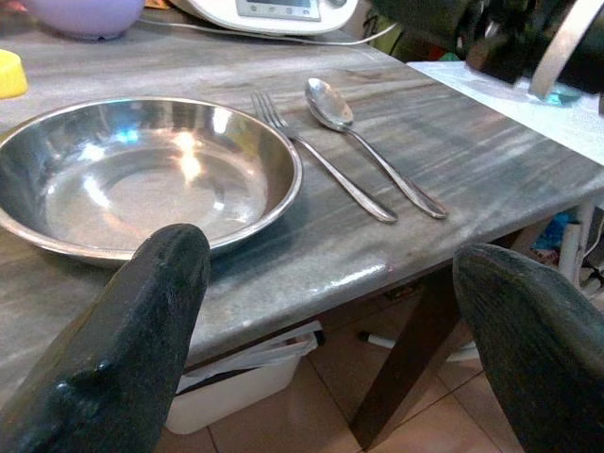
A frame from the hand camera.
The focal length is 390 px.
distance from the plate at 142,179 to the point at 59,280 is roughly 8.4 centimetres
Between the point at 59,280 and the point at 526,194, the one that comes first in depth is the point at 59,280.
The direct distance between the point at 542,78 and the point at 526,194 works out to 15.3 centimetres.
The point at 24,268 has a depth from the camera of 18.2 centimetres.
